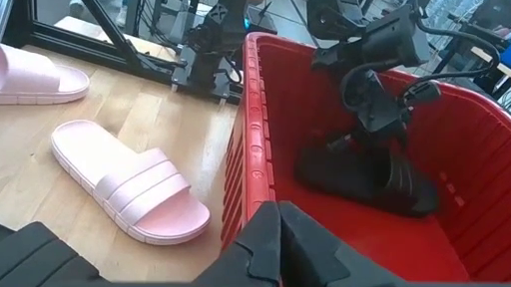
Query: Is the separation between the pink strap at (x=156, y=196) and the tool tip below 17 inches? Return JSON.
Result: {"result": true}
